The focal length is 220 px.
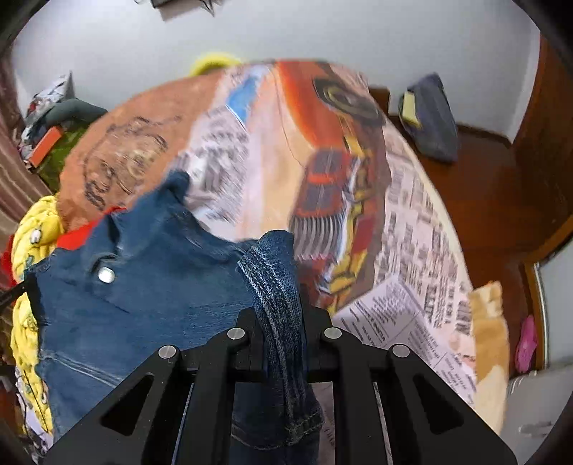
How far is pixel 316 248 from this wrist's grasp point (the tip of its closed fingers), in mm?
98

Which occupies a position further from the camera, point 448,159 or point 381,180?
point 448,159

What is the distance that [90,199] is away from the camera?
343mm

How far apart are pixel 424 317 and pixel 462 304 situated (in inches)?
1.78

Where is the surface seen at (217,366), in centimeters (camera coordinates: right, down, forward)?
(-2.0, 4.2, 6.0)

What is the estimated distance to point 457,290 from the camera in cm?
15.5

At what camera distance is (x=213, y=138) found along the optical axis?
0.276 m

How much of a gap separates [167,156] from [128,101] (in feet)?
1.009

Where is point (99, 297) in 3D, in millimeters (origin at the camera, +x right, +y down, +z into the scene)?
(-184, 61, 164)

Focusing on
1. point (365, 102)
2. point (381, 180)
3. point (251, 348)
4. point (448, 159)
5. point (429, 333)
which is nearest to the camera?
point (251, 348)

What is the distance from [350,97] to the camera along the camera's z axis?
0.344 m

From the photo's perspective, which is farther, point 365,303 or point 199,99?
point 199,99

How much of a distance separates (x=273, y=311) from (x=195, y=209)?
19.1 cm

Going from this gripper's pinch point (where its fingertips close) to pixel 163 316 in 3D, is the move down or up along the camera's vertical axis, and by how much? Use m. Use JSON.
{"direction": "down", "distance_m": 0.027}

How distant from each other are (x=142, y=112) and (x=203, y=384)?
54.2 cm

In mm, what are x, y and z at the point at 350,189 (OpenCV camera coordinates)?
(85, -58, 255)

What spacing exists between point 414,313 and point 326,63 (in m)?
0.536

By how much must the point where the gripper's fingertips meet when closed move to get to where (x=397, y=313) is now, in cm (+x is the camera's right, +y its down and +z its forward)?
(9.5, 2.6, 2.5)

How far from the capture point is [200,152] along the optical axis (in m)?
0.271

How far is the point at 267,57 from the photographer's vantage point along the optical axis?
838mm

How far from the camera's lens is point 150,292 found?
166mm

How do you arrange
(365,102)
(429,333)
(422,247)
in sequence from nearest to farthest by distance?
(429,333)
(422,247)
(365,102)

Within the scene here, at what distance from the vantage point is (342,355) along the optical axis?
65 mm

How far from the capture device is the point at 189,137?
0.303 metres

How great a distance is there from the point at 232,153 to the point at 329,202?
5.54 inches

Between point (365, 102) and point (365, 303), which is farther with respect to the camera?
point (365, 102)

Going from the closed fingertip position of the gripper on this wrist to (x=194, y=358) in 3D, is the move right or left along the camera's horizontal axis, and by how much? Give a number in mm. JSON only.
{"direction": "left", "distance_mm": 32}
